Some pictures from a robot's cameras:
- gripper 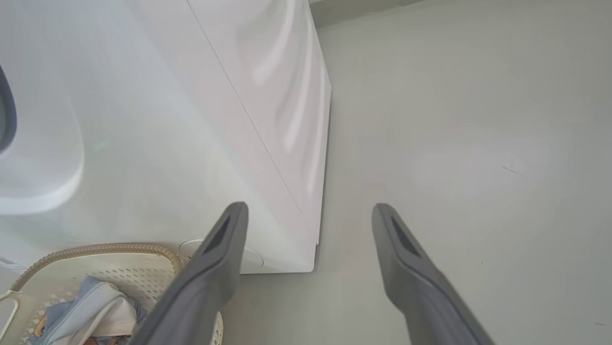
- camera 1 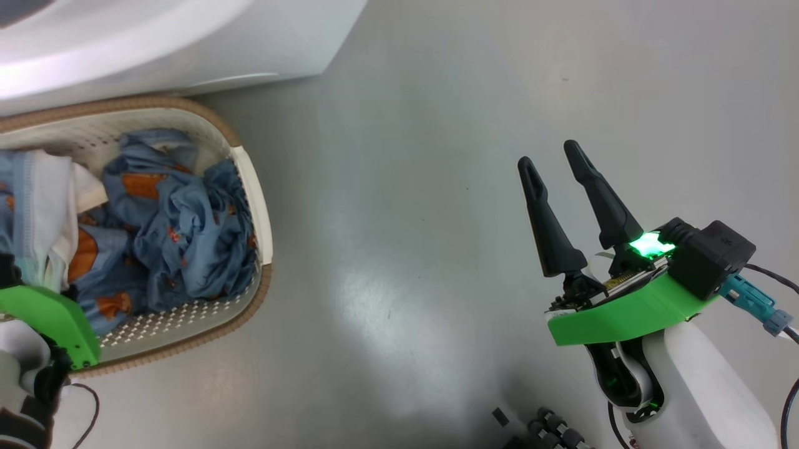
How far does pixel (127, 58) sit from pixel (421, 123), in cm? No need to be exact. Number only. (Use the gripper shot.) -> 51
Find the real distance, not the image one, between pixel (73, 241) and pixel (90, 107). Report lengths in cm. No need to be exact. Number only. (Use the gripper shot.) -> 29
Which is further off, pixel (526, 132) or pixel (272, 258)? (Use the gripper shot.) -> pixel (526, 132)
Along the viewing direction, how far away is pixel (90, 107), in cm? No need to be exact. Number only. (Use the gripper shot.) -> 23
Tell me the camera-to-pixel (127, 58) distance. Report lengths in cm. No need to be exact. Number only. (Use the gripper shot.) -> 20
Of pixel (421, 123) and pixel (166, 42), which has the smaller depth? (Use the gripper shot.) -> pixel (166, 42)
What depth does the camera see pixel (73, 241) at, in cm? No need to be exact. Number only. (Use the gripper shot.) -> 42
